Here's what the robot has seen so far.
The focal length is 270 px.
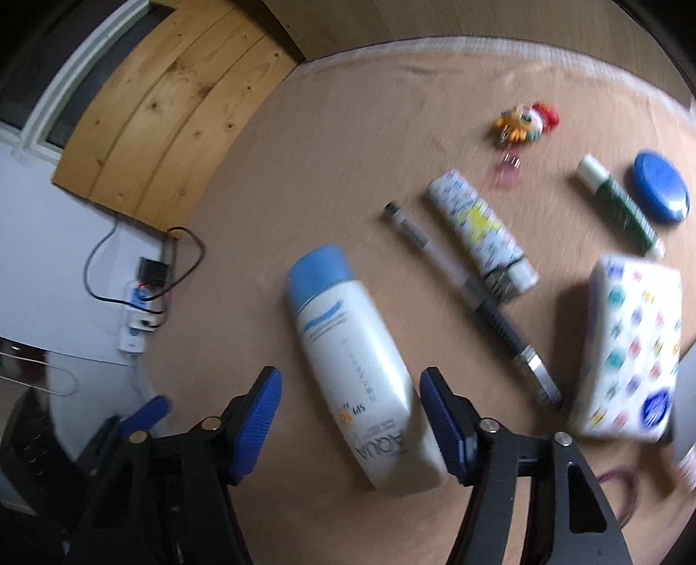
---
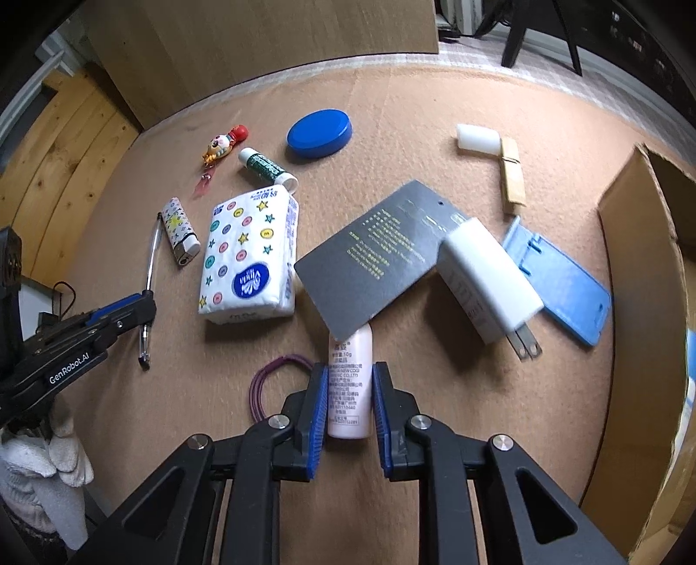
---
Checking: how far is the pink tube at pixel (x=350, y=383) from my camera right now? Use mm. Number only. 107
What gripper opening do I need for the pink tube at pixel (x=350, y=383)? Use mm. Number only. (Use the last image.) 18
